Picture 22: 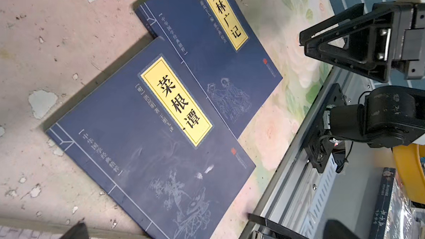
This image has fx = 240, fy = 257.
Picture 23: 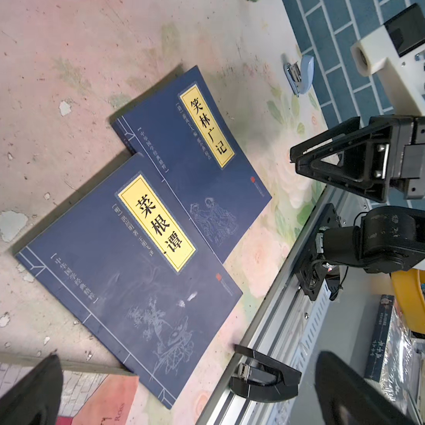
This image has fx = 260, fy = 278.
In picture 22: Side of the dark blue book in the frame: left.
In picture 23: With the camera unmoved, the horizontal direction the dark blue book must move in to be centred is right.
